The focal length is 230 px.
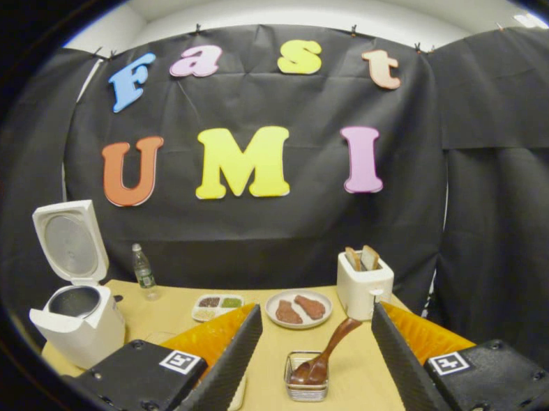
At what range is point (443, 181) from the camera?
861 mm

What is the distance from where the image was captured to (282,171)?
2.839 ft

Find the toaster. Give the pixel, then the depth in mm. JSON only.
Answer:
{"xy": [363, 282], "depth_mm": 484}

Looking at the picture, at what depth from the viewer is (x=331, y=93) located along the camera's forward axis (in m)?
0.864

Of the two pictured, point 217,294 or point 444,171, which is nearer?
point 217,294

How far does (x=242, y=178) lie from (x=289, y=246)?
347 millimetres

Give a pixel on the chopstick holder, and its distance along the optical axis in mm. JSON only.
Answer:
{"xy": [306, 380], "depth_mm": 270}

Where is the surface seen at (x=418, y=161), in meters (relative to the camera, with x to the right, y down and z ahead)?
(0.646, -0.243, 0.864)

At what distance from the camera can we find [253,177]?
859 mm

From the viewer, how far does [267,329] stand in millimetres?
516

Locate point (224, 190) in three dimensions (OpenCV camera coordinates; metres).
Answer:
(-0.191, -0.066, 0.847)

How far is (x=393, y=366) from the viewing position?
0.239ft

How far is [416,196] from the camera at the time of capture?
87.2cm

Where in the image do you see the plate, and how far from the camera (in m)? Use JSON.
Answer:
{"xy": [298, 310], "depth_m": 0.587}

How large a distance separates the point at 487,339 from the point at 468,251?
49.7 centimetres

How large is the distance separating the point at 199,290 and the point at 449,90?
1.607 m

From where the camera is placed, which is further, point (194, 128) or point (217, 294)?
point (194, 128)

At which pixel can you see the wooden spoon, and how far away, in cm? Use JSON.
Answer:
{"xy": [326, 352], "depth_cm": 29.4}

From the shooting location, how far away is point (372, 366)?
317mm

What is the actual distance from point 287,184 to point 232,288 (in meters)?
0.518

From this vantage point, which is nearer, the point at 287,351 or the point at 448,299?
the point at 287,351
